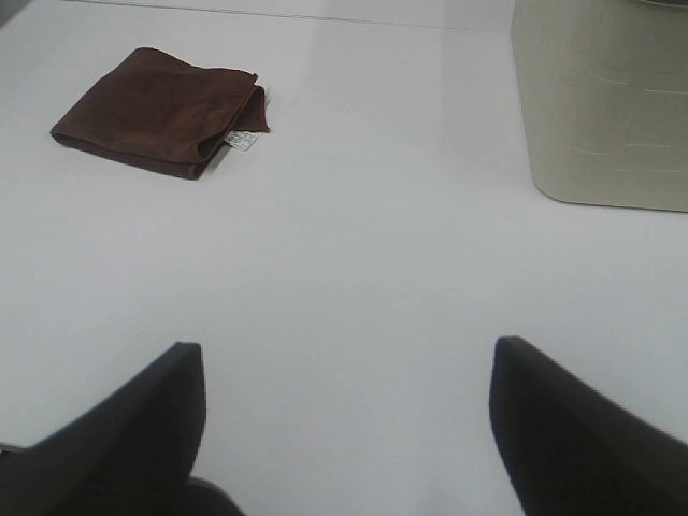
The range from the camera to point (188, 33) is 67.4cm.
Depth-wise, point (67, 175) exceeds point (274, 487) by 17.7cm.
Point (531, 100) is at a depth of 52.3cm.
